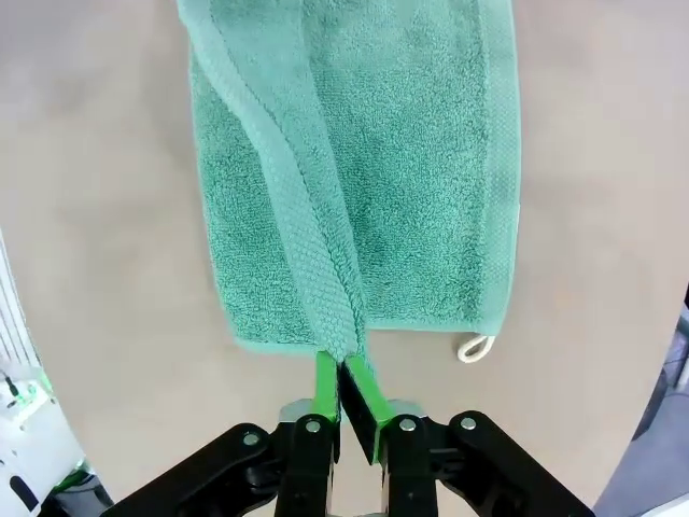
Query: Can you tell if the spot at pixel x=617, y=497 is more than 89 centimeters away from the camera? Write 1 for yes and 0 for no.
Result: 1
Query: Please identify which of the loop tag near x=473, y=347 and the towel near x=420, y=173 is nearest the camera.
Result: The towel.
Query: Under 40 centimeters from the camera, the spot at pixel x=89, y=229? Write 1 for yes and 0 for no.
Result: 1
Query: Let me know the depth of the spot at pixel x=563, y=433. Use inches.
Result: Around 11.4 inches.
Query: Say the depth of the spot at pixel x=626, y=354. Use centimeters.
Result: Around 26.1 centimeters.
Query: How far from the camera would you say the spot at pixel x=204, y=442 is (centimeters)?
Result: Around 30.6 centimeters.
